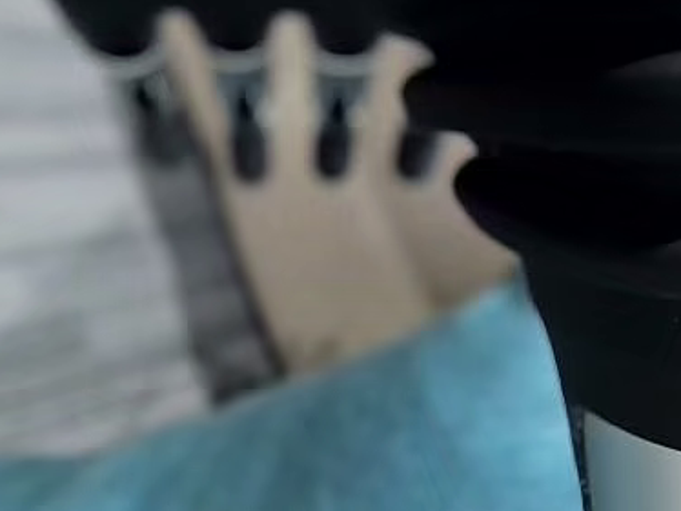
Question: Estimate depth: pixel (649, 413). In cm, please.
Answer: 9.1 cm

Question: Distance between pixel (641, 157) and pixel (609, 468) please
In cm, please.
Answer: 6.0 cm

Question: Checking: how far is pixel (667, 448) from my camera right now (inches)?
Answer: 3.6 in

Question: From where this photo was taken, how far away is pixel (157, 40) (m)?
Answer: 0.149 m

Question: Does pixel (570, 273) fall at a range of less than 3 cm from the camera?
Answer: No

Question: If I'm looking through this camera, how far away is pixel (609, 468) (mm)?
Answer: 100 mm

